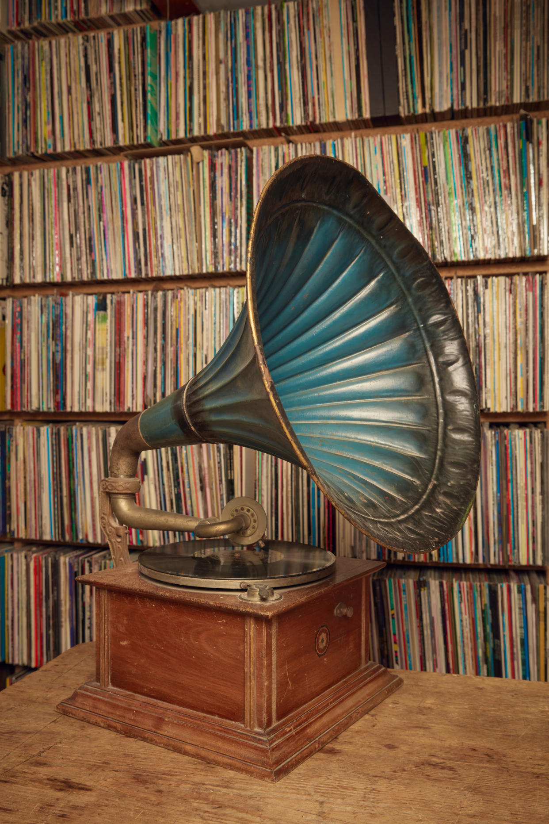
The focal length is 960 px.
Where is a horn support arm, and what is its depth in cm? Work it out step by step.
Position in the image: (146, 517)
Edge pixels: (108, 477), (238, 533)
Apparent size = √((238 − 108)² + (533 − 477)²) = 142 px
True size ≈ 18.8 cm
Depth = focal length × true size / apparent size = 960 × 18.8 / 142 = 127.1 cm
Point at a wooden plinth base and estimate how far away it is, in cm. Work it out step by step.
Position in the image: (233, 667)
Edge pixels: (62, 702), (401, 680)
Apparent size = √((401 − 62)² + (702 − 680)²) = 340 px
True size ≈ 40.4 cm
Depth = focal length × true size / apparent size = 960 × 40.4 / 340 = 114.1 cm
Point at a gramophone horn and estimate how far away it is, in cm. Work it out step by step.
Position in the image: (341, 363)
Edge pixels: (275, 175), (406, 551)
Apparent size = √((406 − 275)² + (551 − 175)²) = 398 px
True size ≈ 53.3 cm
Depth = focal length × true size / apparent size = 960 × 53.3 / 398 = 128.6 cm
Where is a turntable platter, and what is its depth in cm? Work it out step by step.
Position in the image: (235, 564)
Edge pixels: (138, 564), (333, 564)
Apparent size = 333 − 138 = 195 px
True size ≈ 24.7 cm
Depth = focal length × true size / apparent size = 960 × 24.7 / 195 = 121.6 cm
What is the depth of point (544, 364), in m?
1.590
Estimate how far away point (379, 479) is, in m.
1.267
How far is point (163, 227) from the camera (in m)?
1.756
